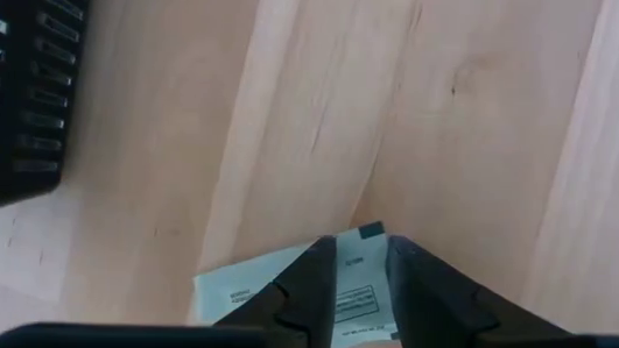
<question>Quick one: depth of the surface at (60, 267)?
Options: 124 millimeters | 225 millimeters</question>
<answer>124 millimeters</answer>
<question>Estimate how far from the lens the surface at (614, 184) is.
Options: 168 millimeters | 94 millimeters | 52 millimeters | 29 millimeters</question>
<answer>94 millimeters</answer>
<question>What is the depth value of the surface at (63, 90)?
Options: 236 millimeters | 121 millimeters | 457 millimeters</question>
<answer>121 millimeters</answer>
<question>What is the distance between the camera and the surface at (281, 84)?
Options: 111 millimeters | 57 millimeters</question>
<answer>111 millimeters</answer>
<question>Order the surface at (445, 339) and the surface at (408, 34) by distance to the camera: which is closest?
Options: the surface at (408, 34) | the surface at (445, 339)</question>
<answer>the surface at (445, 339)</answer>
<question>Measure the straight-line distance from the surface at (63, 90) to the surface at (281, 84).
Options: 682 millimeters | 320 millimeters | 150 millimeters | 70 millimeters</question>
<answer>70 millimeters</answer>
